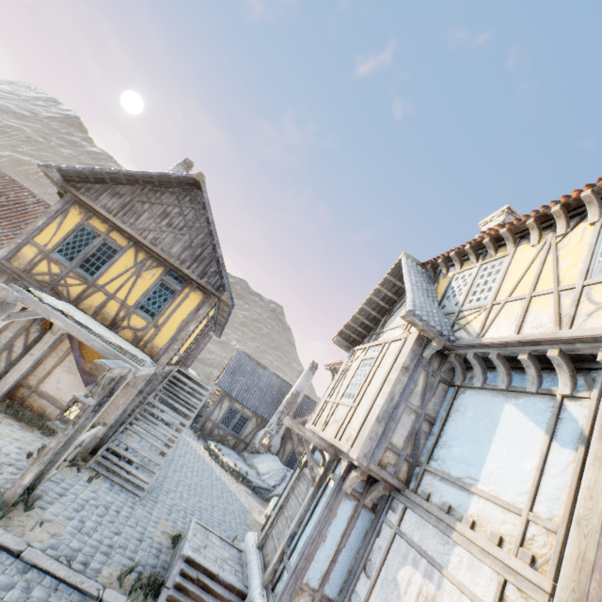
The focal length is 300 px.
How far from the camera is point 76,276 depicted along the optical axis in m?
9.55

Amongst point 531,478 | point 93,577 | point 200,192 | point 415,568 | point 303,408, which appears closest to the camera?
point 531,478

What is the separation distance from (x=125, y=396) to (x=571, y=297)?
10739 millimetres

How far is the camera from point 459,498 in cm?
484

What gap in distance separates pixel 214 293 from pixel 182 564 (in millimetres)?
7080

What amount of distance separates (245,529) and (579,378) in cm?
1128

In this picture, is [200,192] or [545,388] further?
[200,192]

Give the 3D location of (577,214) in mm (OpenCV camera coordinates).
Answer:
(5199, -1621, 5668)

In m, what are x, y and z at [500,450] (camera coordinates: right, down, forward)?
(3.16, 2.35, 4.75)

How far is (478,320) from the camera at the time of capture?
20.4ft

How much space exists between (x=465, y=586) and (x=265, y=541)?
507 cm

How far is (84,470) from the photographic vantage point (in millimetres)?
7902

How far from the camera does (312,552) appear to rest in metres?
5.70

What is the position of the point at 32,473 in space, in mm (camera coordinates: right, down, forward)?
(-4897, 3147, 5488)

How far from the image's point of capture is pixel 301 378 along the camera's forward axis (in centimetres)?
2133

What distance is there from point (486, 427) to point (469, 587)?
2243 millimetres

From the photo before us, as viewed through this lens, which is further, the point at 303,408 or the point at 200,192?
the point at 303,408

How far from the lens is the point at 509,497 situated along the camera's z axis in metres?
4.24

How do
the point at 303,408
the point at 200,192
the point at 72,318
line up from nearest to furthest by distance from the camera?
1. the point at 72,318
2. the point at 200,192
3. the point at 303,408

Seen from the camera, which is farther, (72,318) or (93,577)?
(72,318)

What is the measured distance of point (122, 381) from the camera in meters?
6.63

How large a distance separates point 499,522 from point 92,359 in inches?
408

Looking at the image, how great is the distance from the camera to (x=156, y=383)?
34.6ft
